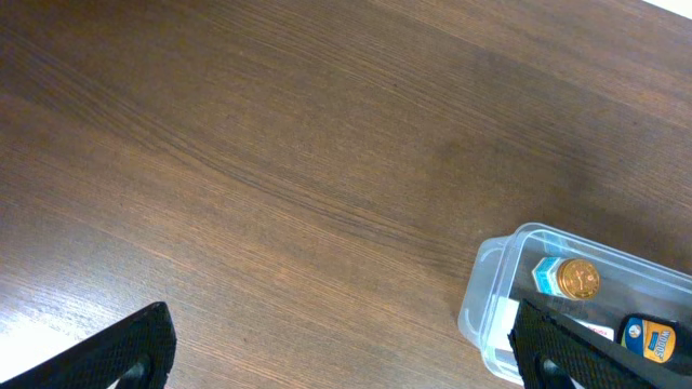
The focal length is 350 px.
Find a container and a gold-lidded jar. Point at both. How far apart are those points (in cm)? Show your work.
Container: at (498, 279), depth: about 30.1 cm
Gold-lidded jar: at (577, 271), depth: about 34.0 cm
Gap in the image plane: about 9.5 cm
Depth gap = 34.0 - 30.1 = 3.9 cm
Total distance = sqrt(gap in the image plane^2 + depth gap^2) = sqrt(9.5^2 + 3.9^2) = 10.3 cm
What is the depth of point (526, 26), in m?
0.44
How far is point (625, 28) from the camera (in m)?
0.45
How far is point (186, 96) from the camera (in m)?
0.41
